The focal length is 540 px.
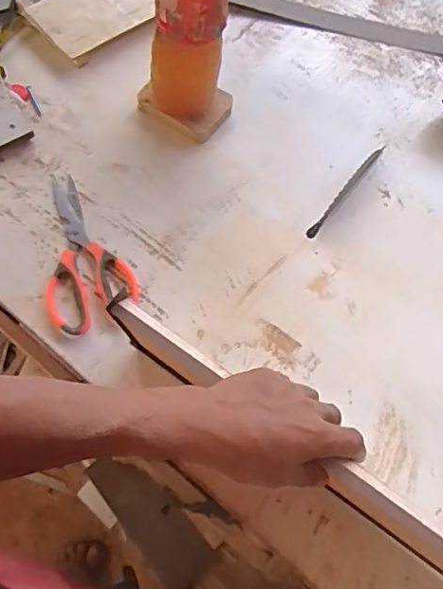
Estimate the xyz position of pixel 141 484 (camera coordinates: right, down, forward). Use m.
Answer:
(-0.180, 0.418, 1.230)

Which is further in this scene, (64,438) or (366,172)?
(366,172)

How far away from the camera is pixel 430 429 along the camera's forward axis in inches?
22.51

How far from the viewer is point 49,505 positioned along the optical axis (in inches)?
47.45

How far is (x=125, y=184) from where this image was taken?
0.652m

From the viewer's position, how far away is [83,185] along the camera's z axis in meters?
0.646

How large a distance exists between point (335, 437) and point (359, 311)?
250mm

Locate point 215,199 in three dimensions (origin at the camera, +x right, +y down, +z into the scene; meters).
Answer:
(-0.008, -0.117, 0.657)

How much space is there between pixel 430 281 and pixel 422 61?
35.5cm

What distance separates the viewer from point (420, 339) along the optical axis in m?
0.606

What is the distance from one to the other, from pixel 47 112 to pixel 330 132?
1.214 feet

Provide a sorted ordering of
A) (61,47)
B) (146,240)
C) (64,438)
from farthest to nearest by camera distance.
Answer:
(61,47)
(146,240)
(64,438)

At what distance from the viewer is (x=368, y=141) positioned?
0.717 metres

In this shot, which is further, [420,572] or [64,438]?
[420,572]

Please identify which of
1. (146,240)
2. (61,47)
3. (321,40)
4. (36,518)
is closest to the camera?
(146,240)

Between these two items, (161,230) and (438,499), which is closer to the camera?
(438,499)

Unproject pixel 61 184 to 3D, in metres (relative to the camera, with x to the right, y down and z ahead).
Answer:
(-0.196, -0.136, 0.645)

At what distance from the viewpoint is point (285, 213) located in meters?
0.654

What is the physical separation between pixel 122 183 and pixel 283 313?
0.249 meters

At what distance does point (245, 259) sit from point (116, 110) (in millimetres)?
268

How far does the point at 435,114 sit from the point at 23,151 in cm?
54.8

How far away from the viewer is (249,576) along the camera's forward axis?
1145 millimetres

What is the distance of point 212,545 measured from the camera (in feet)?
3.838
